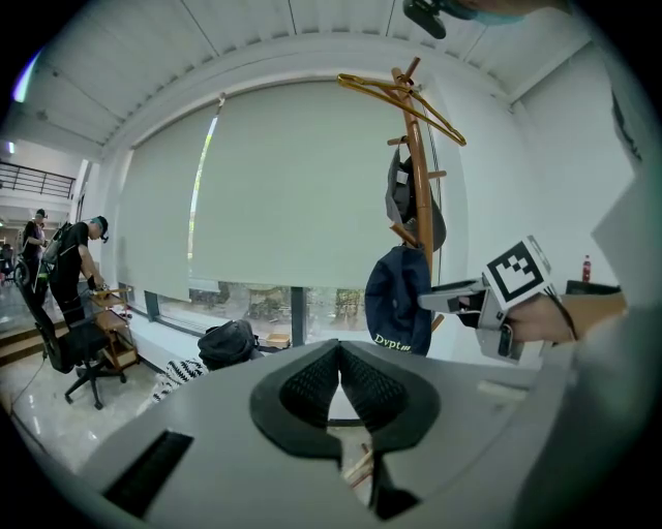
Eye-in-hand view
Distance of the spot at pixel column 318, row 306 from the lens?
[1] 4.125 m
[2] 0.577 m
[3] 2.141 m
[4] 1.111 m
4
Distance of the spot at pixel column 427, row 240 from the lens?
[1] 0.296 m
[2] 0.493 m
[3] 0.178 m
1
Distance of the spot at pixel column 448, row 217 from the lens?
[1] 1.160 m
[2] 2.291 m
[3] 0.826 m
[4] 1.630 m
3
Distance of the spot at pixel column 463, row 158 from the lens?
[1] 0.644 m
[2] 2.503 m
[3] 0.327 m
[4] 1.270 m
1
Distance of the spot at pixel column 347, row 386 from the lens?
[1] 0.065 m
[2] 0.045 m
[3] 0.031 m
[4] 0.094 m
4
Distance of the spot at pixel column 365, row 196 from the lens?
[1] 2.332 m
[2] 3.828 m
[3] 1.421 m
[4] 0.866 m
4
